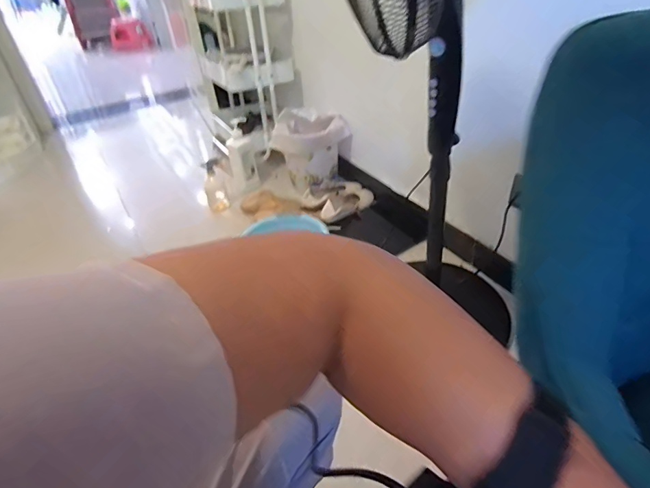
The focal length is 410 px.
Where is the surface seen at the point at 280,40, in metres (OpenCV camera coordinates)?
(-0.188, -0.874, 1.736)

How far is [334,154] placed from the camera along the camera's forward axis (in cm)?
156.1

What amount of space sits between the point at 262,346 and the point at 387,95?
1.584 metres

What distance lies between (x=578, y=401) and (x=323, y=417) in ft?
0.866

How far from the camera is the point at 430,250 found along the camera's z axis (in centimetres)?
99.3

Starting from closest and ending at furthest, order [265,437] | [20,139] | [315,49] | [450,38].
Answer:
[265,437]
[450,38]
[20,139]
[315,49]

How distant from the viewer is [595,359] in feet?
0.978

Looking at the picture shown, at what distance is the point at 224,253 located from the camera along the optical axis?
21.2cm

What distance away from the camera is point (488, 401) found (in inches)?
7.47

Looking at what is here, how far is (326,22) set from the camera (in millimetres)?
2345

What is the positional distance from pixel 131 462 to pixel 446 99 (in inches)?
28.72

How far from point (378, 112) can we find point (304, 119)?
0.302 m

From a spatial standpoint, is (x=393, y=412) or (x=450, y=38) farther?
(x=450, y=38)

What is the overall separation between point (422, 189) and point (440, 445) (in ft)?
3.094

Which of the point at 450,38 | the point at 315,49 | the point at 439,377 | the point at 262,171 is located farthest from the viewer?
the point at 315,49

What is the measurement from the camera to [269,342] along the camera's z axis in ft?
0.659

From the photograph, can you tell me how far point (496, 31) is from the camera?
73.1 cm

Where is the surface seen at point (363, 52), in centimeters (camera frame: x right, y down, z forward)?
(23.2, -114.0, 237.5)

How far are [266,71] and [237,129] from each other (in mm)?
248

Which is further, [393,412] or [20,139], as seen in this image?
[20,139]

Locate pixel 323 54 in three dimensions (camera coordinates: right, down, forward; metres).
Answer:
(-0.004, -1.139, 2.417)

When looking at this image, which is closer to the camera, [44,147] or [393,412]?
[393,412]

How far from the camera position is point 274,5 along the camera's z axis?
1594mm
